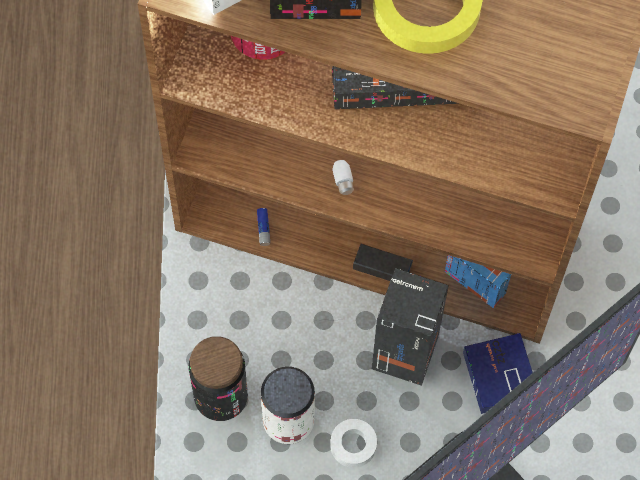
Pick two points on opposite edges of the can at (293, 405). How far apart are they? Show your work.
Real size: about 6.3 cm
Endpoints: (262, 405), (314, 405)
Size in pixels = 314 - 262 = 52 px
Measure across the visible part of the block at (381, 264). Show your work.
Real size: about 3.3 cm
Endpoints: (378, 276), (386, 252)
Size in pixels = sqrt((386 - 378)^2 + (276 - 252)^2) = 25 px
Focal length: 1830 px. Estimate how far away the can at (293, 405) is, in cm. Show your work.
Depth = focal length * real size / size in pixels = 1830 * 6.3 / 52 = 221.7 cm
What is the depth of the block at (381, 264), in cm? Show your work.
Depth = focal length * real size / size in pixels = 1830 * 3.3 / 25 = 241.6 cm
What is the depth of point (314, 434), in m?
2.35
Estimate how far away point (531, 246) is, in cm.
222.4
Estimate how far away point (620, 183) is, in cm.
248.4
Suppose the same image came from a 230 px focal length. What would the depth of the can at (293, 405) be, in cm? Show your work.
Depth = focal length * real size / size in pixels = 230 * 6.3 / 52 = 27.9 cm
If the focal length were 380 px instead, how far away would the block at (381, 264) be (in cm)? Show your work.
Depth = focal length * real size / size in pixels = 380 * 3.3 / 25 = 50.2 cm
